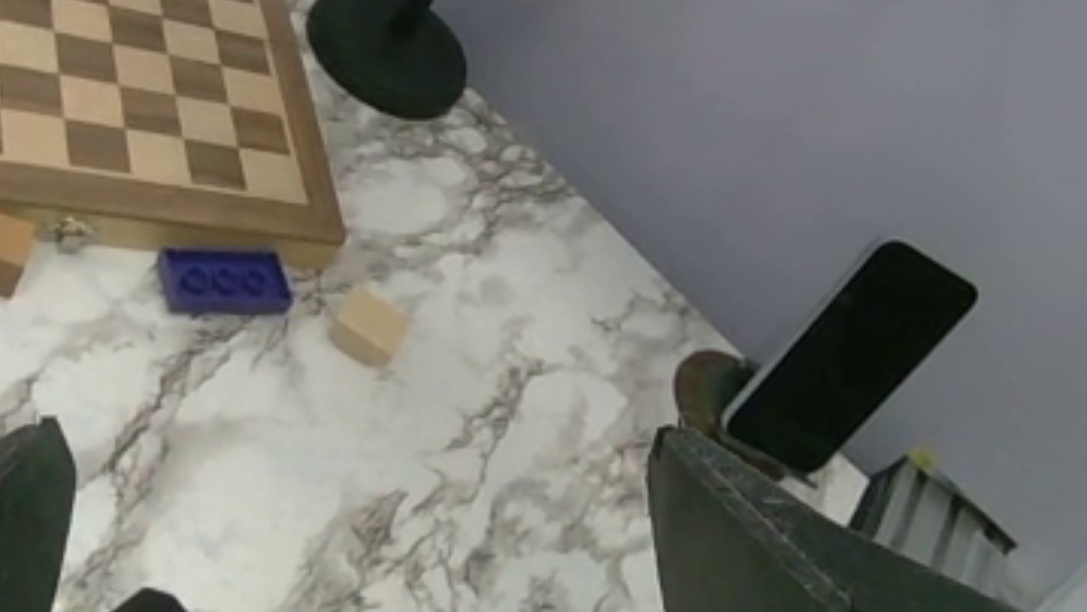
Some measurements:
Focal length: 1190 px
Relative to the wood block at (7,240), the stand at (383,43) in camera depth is farther.
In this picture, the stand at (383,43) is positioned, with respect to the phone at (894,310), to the left.
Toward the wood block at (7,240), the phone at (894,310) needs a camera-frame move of 43 cm left, 3 cm up and 11 cm back.
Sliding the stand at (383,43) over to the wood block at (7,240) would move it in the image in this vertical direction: down.
